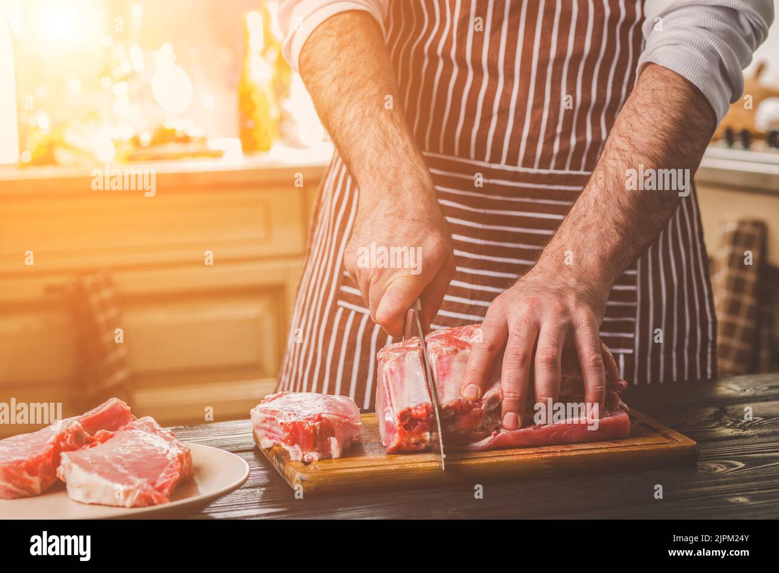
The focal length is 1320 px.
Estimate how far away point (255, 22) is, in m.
2.346
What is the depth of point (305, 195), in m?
2.115
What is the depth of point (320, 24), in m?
1.324
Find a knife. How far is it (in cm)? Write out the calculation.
Location: (429, 380)
Edge pixels: (413, 302), (443, 469)
Size in the image = √((443 − 413)² + (469 − 302)²) = 170 px
Physical size ≈ 14.2 cm
Distance from the camera = focal length × physical size / size in the image = 1320 × 14.2 / 170 = 110.3 cm
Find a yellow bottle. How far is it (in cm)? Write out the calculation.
Location: (256, 91)
Edge pixels: (252, 12), (257, 152)
Size in the image = √((257 − 252)² + (152 − 12)²) = 140 px
Physical size ≈ 24.4 cm
Distance from the camera = focal length × physical size / size in the image = 1320 × 24.4 / 140 = 230.1 cm
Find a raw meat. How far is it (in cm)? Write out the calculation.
Location: (482, 411)
Edge pixels: (376, 388), (628, 418)
Size in the image = √((628 − 376)² + (418 − 388)²) = 254 px
Physical size ≈ 21.6 cm
Distance from the camera = focal length × physical size / size in the image = 1320 × 21.6 / 254 = 112.3 cm
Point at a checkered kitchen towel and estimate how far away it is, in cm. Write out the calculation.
Location: (742, 298)
Edge pixels: (742, 220), (744, 373)
Size in the image = √((744 − 742)² + (373 − 220)²) = 153 px
Physical size ≈ 26.0 cm
Distance from the camera = focal length × physical size / size in the image = 1320 × 26.0 / 153 = 224.3 cm
